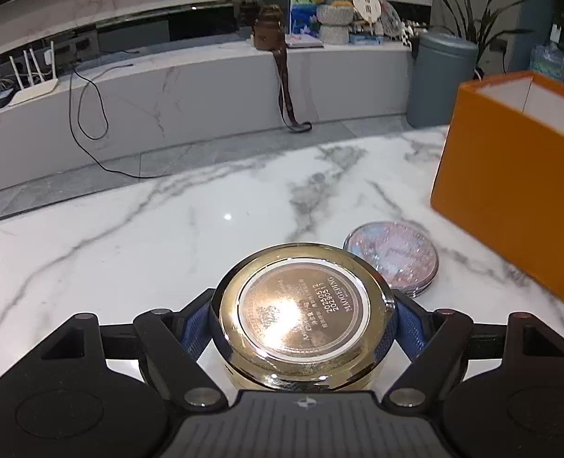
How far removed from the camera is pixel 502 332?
0.276 feet

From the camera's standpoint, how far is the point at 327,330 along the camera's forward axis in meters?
0.111

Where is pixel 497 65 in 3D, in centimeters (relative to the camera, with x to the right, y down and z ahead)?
(135.9, -103.3, 172.4)

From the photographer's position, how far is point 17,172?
3.396ft

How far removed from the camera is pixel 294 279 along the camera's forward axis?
127 mm

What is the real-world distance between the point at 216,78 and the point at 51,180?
0.721 meters

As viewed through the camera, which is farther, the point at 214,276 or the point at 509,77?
the point at 509,77

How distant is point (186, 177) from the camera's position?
0.335 metres

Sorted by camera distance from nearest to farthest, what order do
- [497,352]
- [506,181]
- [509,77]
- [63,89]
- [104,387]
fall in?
[104,387] < [497,352] < [506,181] < [509,77] < [63,89]

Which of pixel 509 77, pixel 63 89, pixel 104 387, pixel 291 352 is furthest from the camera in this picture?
pixel 63 89

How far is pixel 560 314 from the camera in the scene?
0.197m

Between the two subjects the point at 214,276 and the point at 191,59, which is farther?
the point at 191,59

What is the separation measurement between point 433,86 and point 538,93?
98.2cm

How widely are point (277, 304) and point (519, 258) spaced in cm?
22.0

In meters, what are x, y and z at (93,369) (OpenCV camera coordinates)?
(-0.043, 0.032, 0.066)

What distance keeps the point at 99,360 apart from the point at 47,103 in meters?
1.238

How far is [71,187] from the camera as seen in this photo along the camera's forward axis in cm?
104.8

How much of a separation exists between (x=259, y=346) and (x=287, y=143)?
45.62 inches

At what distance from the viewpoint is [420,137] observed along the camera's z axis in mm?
399

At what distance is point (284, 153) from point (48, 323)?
11.04 inches

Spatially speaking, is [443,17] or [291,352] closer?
[291,352]

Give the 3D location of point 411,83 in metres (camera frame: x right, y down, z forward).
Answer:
(0.534, -0.607, 1.288)

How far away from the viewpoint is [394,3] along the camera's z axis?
4.315ft
